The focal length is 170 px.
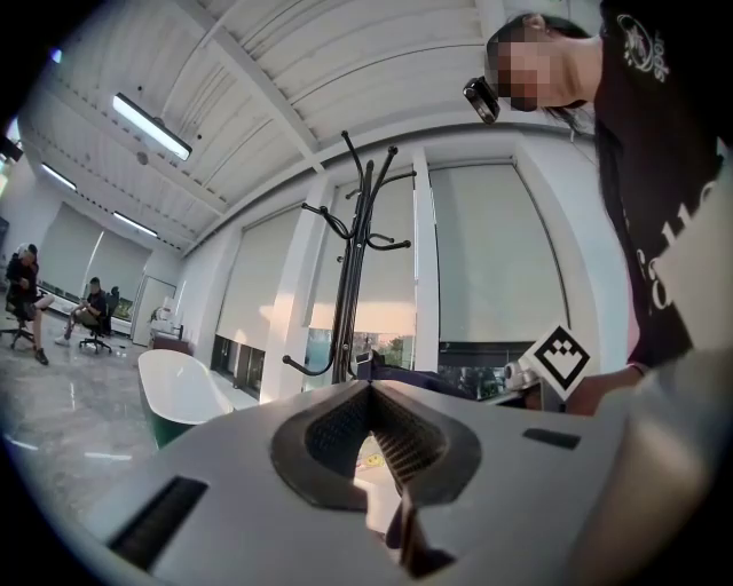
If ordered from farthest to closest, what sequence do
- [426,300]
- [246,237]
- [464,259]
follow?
1. [246,237]
2. [464,259]
3. [426,300]

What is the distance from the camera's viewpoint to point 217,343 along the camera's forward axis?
1844 mm

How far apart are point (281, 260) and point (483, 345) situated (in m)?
1.796

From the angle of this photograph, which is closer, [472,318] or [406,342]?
[472,318]

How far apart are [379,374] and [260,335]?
5.267 ft

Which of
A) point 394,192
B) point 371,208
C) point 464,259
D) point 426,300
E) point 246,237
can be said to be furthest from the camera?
point 246,237

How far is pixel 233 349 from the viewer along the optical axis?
1790mm

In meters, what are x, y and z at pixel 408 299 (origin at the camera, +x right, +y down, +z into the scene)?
(0.221, 0.032, 0.948)

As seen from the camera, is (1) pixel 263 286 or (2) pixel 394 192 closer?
(2) pixel 394 192

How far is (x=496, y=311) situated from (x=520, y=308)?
5.47 inches

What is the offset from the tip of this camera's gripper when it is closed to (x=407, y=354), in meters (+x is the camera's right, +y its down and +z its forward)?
(0.218, 0.304, 0.861)

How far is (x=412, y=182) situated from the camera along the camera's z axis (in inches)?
47.67

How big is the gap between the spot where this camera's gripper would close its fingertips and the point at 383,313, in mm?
881

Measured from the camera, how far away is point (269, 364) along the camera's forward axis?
1.048 metres

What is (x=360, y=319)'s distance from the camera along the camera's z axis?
3.379 ft

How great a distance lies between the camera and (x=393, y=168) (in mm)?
1354

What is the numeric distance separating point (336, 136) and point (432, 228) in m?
1.439

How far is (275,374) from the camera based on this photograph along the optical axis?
1004mm

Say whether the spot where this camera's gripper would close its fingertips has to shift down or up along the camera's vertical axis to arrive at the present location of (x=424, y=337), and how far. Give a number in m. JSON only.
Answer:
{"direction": "down", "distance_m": 0.137}

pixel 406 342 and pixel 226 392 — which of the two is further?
pixel 226 392

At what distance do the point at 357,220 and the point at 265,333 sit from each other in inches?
56.12

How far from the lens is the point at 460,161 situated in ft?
3.742

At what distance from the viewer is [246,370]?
156.6cm

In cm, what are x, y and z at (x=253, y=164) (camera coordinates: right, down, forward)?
(-139.1, -157.1, 157.6)

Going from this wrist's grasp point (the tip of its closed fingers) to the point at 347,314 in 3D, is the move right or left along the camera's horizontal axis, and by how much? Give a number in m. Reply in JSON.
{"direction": "left", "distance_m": 0.056}

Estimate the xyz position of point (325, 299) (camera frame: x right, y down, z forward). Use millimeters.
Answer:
(-299, 41, 1187)

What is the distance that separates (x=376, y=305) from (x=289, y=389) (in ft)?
2.720
